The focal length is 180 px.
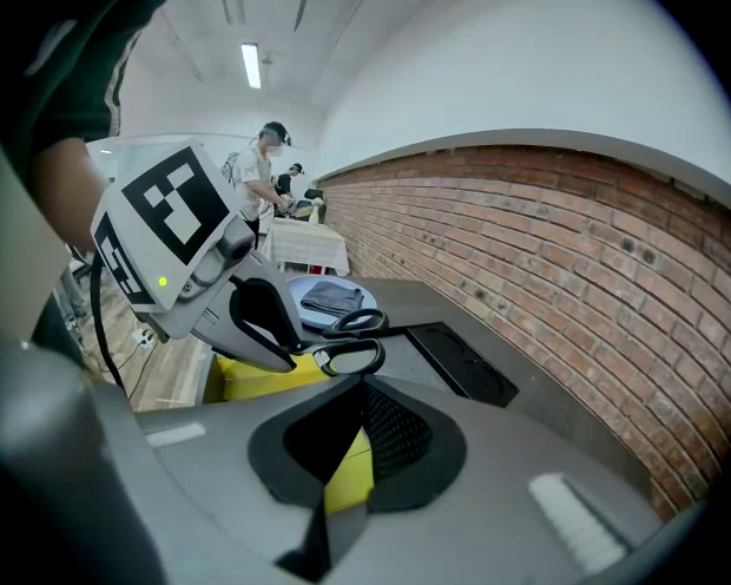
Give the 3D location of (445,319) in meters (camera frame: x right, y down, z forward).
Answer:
(0.269, 0.090, 0.573)

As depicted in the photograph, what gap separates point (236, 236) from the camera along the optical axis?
10.7 cm

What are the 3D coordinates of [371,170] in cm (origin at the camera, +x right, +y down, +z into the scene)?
(5.5, -106.4, 138.2)

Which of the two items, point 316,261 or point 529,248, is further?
point 316,261

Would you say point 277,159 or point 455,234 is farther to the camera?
point 277,159

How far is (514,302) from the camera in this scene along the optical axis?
20.13 inches

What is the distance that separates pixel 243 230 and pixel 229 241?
1.5cm

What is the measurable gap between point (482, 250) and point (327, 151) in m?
2.882

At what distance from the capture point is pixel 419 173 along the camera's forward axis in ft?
2.983

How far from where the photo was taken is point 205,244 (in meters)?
0.084

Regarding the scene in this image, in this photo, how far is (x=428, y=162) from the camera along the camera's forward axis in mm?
834

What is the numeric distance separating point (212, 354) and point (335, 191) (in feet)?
8.492

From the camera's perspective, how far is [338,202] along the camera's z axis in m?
2.126

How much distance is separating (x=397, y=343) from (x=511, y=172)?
74.1 cm

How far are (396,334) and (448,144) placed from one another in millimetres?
875

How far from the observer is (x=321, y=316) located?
0.410 metres

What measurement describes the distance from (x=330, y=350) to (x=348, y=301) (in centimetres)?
34.5

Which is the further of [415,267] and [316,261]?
[316,261]

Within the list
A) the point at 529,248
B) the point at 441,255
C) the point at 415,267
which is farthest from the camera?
the point at 415,267

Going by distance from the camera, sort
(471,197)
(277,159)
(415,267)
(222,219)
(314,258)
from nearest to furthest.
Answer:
(222,219), (471,197), (415,267), (314,258), (277,159)

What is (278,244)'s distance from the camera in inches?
50.35

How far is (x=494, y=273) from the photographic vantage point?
57.9cm

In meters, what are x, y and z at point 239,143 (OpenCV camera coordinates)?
(-2.316, -2.734, 2.301)
